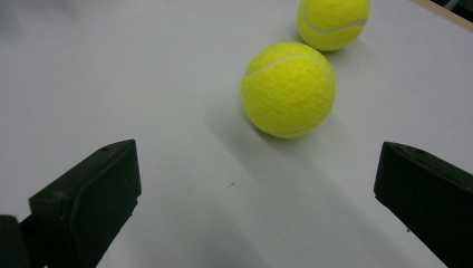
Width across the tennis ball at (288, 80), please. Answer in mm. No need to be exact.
61
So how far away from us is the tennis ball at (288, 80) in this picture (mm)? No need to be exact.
144
